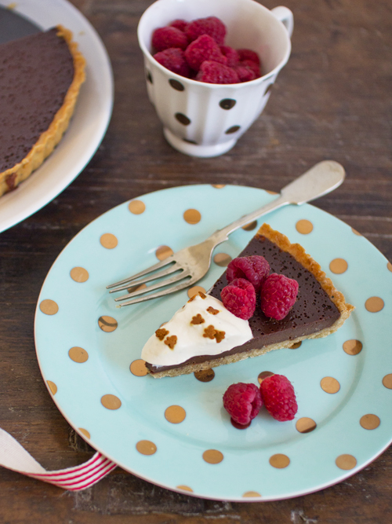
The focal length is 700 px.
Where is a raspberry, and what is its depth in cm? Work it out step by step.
Location: (279, 397)
Opposite edges: (270, 376), (288, 419)
Apparent size = sqrt((288 - 270)**2 + (419 - 376)**2) = 47 px
Actual size ~ 2.3 cm
Distance from the camera = focal length * actual size / apparent size = 700 * 2.3 / 47 = 34.3 cm
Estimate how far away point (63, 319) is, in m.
0.35
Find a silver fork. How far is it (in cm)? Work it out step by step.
Location: (203, 252)
Opposite edges: (121, 304), (342, 167)
Apparent size = sqrt((342 - 121)**2 + (304 - 167)**2) = 260 px
Actual size ~ 14.6 cm
Distance from the camera = focal length * actual size / apparent size = 700 * 14.6 / 260 = 39.3 cm
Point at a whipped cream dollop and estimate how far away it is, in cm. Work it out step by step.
Location: (196, 332)
Opposite edges: (142, 351), (247, 320)
Apparent size = sqrt((247 - 142)**2 + (351 - 320)**2) = 109 px
Actual size ~ 5.6 cm
Distance from the camera = focal length * actual size / apparent size = 700 * 5.6 / 109 = 36.0 cm
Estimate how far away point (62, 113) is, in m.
0.40
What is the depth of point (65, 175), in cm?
38.6
